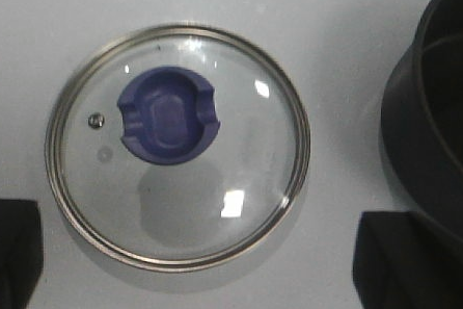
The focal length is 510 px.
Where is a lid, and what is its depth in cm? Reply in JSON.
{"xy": [179, 133], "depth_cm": 29.0}
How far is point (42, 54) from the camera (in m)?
0.369
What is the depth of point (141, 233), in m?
0.320
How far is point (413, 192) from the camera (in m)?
0.306
